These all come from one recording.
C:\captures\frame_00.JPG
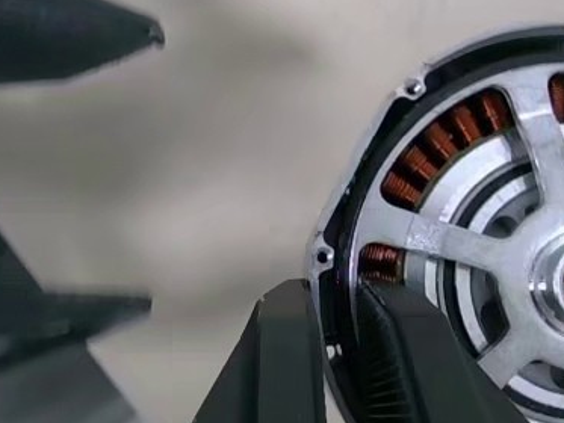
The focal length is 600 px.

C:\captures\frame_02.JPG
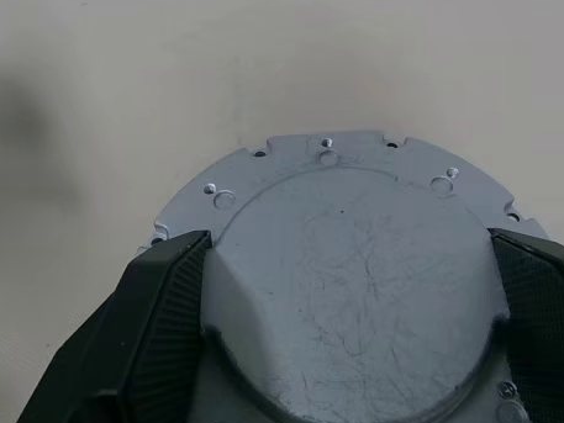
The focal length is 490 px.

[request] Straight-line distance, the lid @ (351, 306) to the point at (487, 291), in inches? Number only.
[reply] 1.0
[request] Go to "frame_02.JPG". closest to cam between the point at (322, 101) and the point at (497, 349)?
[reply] point at (497, 349)
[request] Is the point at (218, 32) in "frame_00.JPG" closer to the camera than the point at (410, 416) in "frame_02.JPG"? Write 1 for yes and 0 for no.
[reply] 0
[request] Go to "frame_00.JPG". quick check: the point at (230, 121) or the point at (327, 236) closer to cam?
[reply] point at (327, 236)
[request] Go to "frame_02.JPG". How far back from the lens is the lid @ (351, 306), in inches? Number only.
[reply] 3.5
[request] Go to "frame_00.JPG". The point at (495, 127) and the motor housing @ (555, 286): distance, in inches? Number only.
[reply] 1.1
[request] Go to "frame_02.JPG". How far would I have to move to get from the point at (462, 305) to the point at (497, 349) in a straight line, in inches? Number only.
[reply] 0.4
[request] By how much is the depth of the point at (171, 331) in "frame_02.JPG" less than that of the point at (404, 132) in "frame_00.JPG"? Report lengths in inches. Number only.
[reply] 0.9
